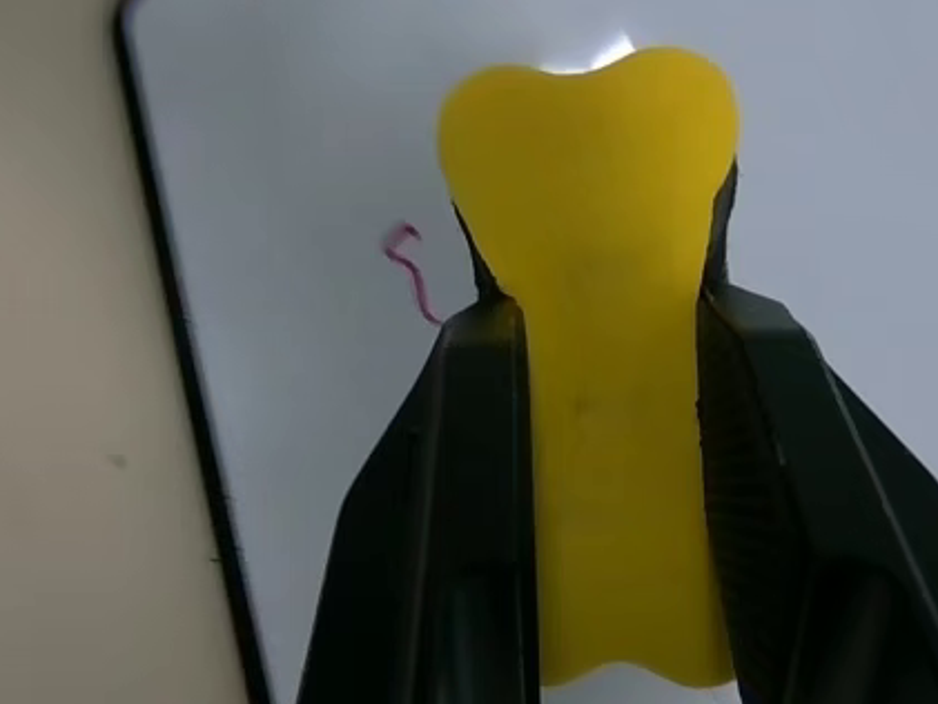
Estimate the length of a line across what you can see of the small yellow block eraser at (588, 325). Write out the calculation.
Real span ≈ 6.4 cm
Endpoints: (588, 72), (588, 673)
Span in the image = 673 - 72 = 601 px
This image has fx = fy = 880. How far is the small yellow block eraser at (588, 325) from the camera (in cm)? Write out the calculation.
Distance = focal length · real span / span in the image = 880 · 6.4 / 601 = 9.4 cm
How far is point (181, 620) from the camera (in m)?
0.155
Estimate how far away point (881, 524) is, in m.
0.063
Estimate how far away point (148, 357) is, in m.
0.167
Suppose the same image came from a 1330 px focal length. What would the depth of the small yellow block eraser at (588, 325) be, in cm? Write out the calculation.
Distance = focal length · real span / span in the image = 1330 · 6.4 / 601 = 14.2 cm
